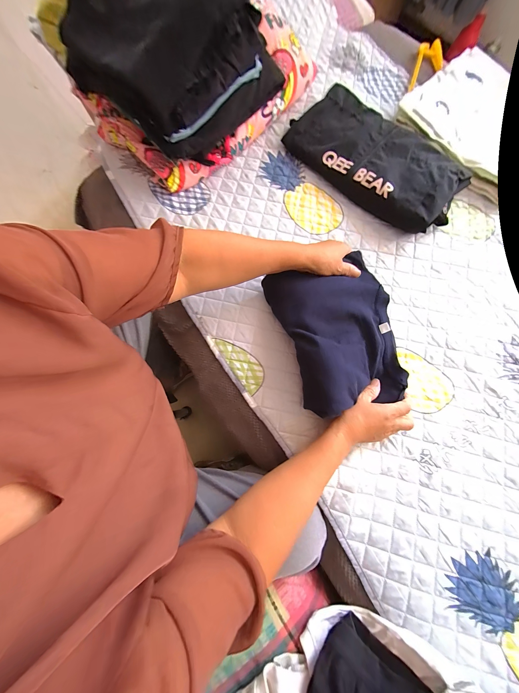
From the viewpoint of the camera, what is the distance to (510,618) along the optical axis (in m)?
0.347

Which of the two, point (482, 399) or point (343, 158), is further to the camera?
point (343, 158)

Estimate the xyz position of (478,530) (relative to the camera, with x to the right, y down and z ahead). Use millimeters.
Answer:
(365, 307, 376)

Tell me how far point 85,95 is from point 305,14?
69.1 cm

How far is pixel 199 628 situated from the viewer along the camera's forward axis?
18.8 centimetres

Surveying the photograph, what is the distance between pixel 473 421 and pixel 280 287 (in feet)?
1.432

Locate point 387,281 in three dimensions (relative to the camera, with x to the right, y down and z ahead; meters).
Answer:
(0.274, -0.139, 0.485)

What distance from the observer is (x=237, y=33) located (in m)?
0.377

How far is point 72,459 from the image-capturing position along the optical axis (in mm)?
172

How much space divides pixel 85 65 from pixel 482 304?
34.42 inches

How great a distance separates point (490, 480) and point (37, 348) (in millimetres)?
655

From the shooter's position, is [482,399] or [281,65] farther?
[281,65]

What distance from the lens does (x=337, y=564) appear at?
376mm

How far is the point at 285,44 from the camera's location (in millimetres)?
520

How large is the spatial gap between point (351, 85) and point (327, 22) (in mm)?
288

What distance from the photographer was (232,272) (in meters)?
0.347

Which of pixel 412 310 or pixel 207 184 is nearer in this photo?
pixel 412 310

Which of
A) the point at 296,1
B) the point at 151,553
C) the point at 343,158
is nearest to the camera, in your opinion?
the point at 151,553

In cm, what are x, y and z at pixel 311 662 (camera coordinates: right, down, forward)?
(7.6, 46.3, 33.1)

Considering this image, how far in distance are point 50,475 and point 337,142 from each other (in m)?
0.734

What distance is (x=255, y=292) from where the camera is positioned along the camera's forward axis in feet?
1.540

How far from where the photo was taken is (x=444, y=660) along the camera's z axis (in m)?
0.327

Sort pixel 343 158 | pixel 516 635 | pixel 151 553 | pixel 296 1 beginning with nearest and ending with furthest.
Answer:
pixel 151 553
pixel 516 635
pixel 343 158
pixel 296 1
